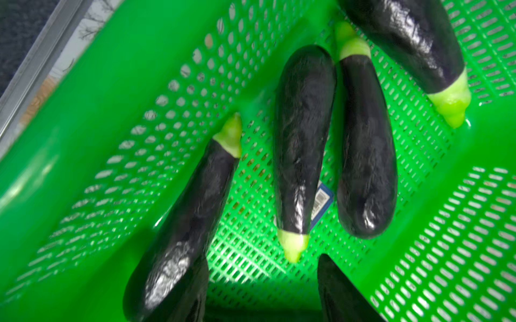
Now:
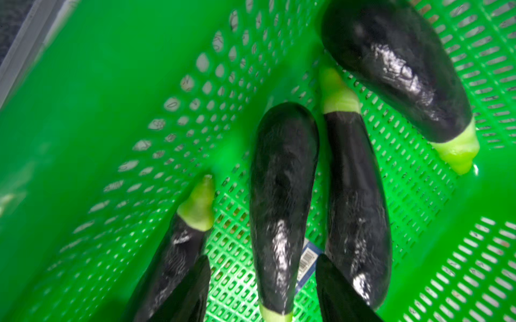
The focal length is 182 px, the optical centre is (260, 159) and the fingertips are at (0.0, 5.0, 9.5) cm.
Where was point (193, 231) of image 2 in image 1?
[226, 155]
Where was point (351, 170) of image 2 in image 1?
[364, 103]
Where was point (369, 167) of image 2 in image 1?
[378, 100]
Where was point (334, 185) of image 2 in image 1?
[349, 119]
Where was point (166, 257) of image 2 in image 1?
[204, 174]
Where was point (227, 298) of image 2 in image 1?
[247, 233]
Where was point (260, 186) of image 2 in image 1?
[288, 111]
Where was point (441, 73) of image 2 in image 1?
[438, 22]
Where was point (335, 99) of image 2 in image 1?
[350, 45]
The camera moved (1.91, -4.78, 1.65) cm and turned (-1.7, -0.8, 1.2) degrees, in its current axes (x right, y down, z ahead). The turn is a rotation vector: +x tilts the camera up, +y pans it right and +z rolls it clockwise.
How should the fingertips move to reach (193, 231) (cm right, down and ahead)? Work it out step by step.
In image 1: (226, 155)
Lens distortion: small
Corrected for the turn = (226, 155) rotated by (1.7, 0.8, -1.2) degrees = (228, 150)
Parallax in y = 150 − 231 = -81 px
Pixels from centre = 150 − 159 = -9 px
Depth = (focal length × move down − pixels from centre × move ahead) ÷ parallax = (182 × (-4.78) − (-9) × 1.65) ÷ (-81) = (-869.96 − (-14.85)) ÷ (-81) = -855.11 ÷ (-81) = 10.6 cm
Right of the camera ≈ -3.9 cm
Down from the camera ≈ 3.9 cm
From the fingertips = (right, down, depth) − fingertips = (-3.9, 3.9, 10.6) − (0.0, 5.0, 9.5) = (-3.9, -1.1, 1.1) cm
Is that point where the fingertips would close? maybe
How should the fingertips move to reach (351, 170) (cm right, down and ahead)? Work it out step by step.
In image 1: (364, 103)
Lens distortion: small
Corrected for the turn = (364, 103) rotated by (1.7, 0.8, -1.2) degrees = (367, 94)
Parallax in y = 94 − 170 = -76 px
Pixels from centre = 94 − 159 = -65 px
Depth = (focal length × move down − pixels from centre × move ahead) ÷ parallax = (182 × (-4.78) − (-65) × 1.65) ÷ (-76) = (-869.96 − (-107.25)) ÷ (-76) = -762.71 ÷ (-76) = 10.0 cm
Right of the camera = (x − centre x) × depth ÷ focal length = (351 − 260) × 10.0 ÷ 182 = 5.0 cm
Down from the camera = (y − centre y) × depth ÷ focal length = (170 − 159) × 10.0 ÷ 182 = 0.6 cm
From the fingertips = (right, down, depth) − fingertips = (5.0, 0.6, 10.0) − (0.0, 5.0, 9.5) = (5.0, -4.4, 0.5) cm
Is that point where the fingertips would close? no
